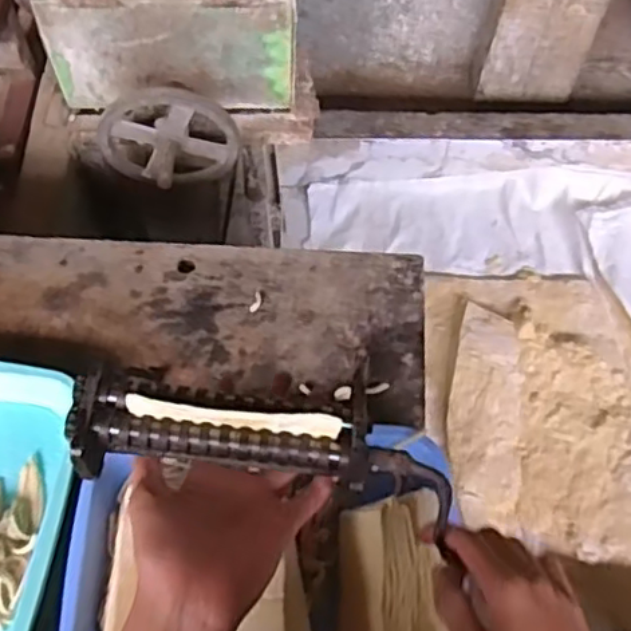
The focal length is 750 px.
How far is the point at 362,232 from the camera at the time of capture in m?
1.790

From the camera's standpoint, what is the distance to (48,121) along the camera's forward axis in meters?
1.117

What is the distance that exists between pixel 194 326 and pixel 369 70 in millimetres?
1479

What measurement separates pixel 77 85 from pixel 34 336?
0.471 m

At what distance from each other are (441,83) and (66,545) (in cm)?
176.2

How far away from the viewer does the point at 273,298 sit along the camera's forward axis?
2.560ft

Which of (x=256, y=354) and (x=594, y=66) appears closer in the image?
(x=256, y=354)

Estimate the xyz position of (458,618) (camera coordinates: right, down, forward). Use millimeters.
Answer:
(86, 181, 494)

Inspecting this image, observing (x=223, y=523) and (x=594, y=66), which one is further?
(x=594, y=66)

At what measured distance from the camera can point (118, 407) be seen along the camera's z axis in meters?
0.466

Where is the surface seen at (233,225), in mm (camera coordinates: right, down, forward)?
(-141, -156, 1276)

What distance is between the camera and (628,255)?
1717 millimetres

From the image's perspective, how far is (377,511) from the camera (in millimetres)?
626

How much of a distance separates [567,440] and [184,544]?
1.244m

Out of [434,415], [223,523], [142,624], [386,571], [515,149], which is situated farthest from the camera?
[515,149]

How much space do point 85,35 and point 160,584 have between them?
0.796 m

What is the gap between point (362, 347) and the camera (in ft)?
2.468

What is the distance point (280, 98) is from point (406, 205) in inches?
29.80

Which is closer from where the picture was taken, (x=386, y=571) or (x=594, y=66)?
(x=386, y=571)

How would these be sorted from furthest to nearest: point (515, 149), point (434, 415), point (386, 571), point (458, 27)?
point (458, 27)
point (515, 149)
point (434, 415)
point (386, 571)

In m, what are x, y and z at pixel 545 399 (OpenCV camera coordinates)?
(0.456, 0.160, 1.569)

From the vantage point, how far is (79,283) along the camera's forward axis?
31.29 inches

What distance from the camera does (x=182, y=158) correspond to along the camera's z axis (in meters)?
1.130
